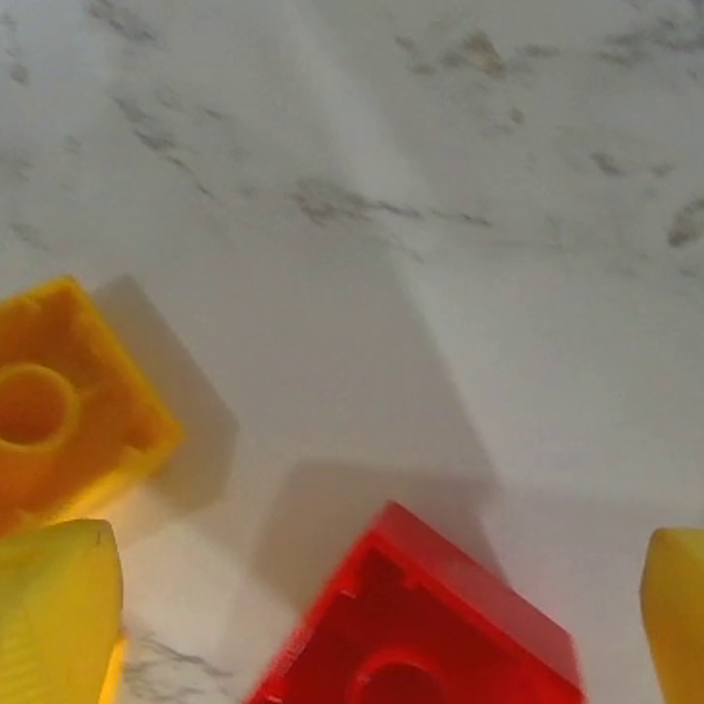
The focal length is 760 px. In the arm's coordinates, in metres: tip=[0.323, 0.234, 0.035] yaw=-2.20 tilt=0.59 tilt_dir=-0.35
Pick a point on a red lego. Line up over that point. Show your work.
Red lego: at (408, 643)
Spot straight below the gripper: (383, 565)
Gap right in the image: about 0.004 m
Gap up in the image: about -0.008 m
Image right, in the arm's axes = (cos(yaw), sin(yaw)) = (cos(-2.20), sin(-2.20)) = (-0.589, -0.808)
Image up, in the arm's axes = (-sin(yaw), cos(yaw)) = (0.808, -0.589)
Move = gap right * image right + gap up * image up = 0.004 * (-0.589, -0.808) + (-0.008) * (0.808, -0.589) = (-0.009, 0.001) m
Target = tip + move = (0.323, 0.234) + (-0.009, 0.001) = (0.314, 0.235) m
Length of the move = sqrt((-0.009)^2 + 0.001^2) = 0.009 m
Lined up before moving (within 0.02 m)? 0.009 < 0.02, so yes
